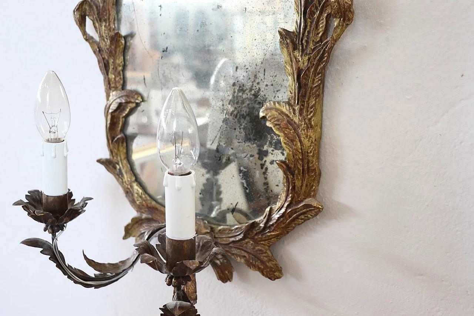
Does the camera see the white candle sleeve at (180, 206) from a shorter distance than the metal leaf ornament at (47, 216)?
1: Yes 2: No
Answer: 1
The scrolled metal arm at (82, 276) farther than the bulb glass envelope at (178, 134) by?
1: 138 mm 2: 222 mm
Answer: 1
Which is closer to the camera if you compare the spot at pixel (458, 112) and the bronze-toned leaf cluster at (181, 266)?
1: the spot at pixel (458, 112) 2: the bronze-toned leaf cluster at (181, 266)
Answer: 2
